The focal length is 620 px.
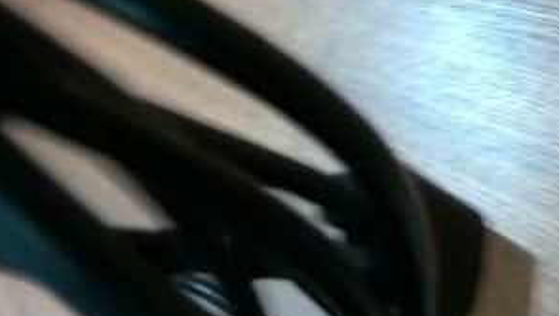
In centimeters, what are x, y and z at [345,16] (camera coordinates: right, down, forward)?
(3.3, -7.1, 30.6)

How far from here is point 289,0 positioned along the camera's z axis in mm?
340

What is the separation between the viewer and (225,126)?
360mm

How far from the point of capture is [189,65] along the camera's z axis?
15.80 inches

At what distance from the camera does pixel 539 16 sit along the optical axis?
22.7 centimetres

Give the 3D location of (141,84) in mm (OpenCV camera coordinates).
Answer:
(-91, -50, 438)

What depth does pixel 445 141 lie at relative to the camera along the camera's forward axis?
0.811 ft

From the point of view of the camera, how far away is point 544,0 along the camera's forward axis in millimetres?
226

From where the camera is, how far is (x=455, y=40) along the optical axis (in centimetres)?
25.4

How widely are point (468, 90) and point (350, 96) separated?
6.4cm

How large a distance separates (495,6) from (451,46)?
2.5 centimetres

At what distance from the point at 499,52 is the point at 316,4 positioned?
11.6 centimetres

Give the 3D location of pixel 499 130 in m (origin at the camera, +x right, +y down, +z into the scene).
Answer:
(0.086, -0.011, 0.230)

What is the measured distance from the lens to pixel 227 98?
0.365 meters

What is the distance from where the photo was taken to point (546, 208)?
0.210 metres
